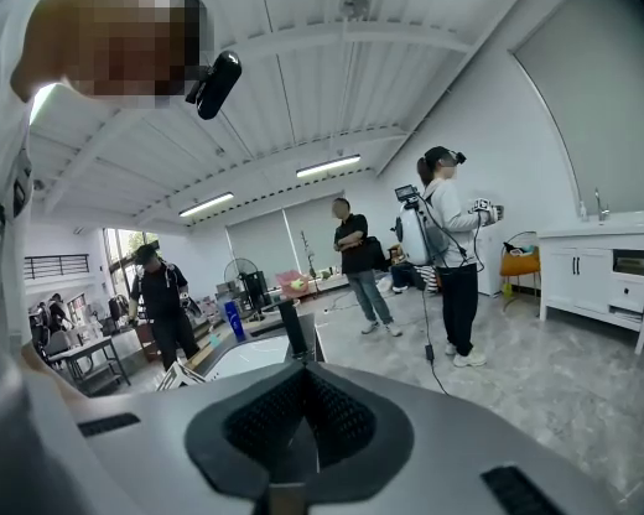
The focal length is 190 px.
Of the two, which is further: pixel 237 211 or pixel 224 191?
pixel 237 211

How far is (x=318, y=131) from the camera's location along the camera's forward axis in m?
2.661

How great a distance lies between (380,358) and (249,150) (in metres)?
3.221

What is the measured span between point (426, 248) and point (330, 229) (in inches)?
149.20

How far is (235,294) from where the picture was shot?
429.2 cm

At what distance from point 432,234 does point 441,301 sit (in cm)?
165.8

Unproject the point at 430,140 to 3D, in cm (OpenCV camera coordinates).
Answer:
(178.5, -193.5, 262.7)

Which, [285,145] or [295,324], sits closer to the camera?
[295,324]

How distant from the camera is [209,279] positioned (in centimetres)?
461.9

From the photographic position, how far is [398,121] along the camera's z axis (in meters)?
2.769

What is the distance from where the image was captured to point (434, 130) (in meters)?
2.460

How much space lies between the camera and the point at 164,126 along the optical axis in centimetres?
143.6

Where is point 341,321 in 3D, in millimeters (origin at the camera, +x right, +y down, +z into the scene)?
(293, 940, 2660)

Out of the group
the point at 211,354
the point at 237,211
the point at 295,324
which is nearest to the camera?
the point at 295,324

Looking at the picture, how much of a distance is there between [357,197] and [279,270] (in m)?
2.751

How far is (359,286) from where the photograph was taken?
2.110 metres

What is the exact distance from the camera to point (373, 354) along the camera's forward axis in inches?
63.72

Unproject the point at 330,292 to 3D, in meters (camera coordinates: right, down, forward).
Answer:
(0.206, 0.876, 4.590)

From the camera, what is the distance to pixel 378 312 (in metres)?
1.976

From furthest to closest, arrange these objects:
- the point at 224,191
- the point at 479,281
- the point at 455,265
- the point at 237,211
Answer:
the point at 237,211 > the point at 224,191 > the point at 479,281 > the point at 455,265

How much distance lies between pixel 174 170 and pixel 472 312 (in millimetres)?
3828

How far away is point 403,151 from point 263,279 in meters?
4.295

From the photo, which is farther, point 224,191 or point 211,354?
point 224,191
